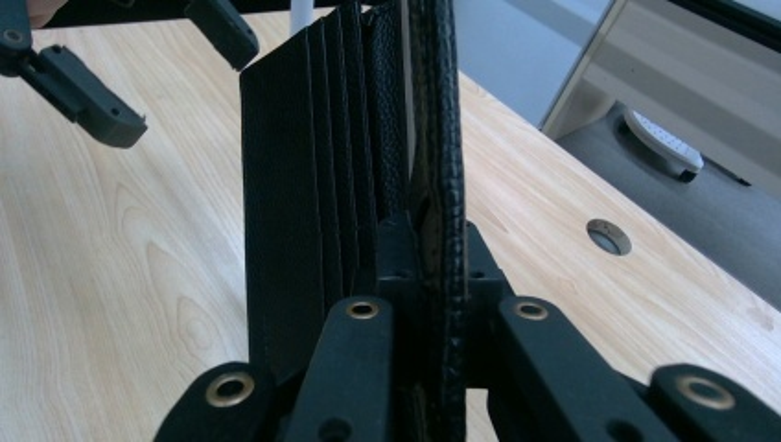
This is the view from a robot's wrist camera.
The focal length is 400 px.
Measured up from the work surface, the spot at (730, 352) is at 0 mm.
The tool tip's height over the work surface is 185 mm.
